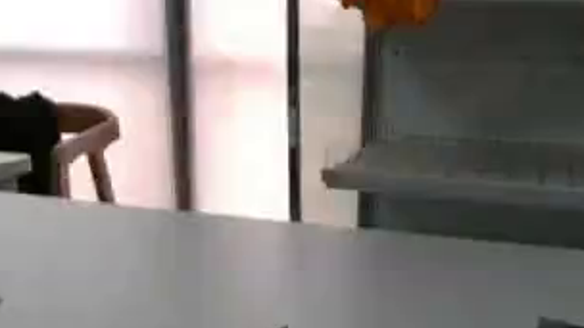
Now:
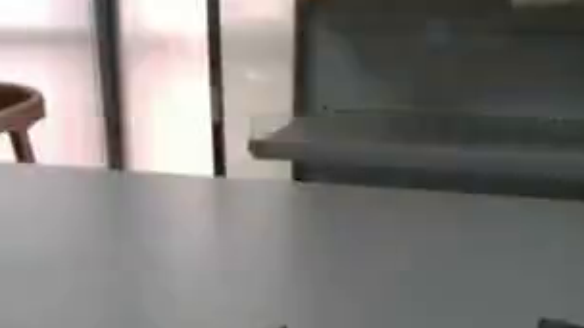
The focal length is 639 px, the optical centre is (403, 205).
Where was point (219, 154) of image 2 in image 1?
[295, 176]
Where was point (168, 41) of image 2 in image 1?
[236, 63]
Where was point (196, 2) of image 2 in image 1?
[266, 28]
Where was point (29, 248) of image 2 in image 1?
[145, 310]
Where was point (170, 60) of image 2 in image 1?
[237, 82]
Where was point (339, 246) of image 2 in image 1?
[449, 315]
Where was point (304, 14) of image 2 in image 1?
[374, 41]
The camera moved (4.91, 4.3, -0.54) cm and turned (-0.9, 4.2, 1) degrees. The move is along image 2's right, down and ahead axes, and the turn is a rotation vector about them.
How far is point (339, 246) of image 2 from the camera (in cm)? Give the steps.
Match in image 1: (449, 315)
Lens distortion: small
With the camera's turn undone = (449, 315) rotated by (0.9, -4.2, -1) degrees = (404, 304)
Parallax in x = 404 - 339 = 65 px
Pixels from centre = 404 - 403 = 1 px
Depth = (focal length × move right - pixels from centre × move ahead) / parallax = (639 × 4.91 - 1 × (-0.54)) / 65 = (3137.49 - (-0.54)) / 65 = 3138.03 / 65 = 48.3 cm
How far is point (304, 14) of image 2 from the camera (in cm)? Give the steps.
Match in image 1: (374, 41)
Lens distortion: small
With the camera's turn undone = (374, 41) rotated by (0.9, -4.2, -1) degrees = (324, 30)
Parallax in x = 324 - 304 = 20 px
Pixels from centre = 324 - 403 = -79 px
Depth = (focal length × move right - pixels from centre × move ahead) / parallax = (639 × 4.91 - (-79) × (-0.54)) / 20 = (3137.49 - 42.66) / 20 = 3094.83 / 20 = 154.7 cm
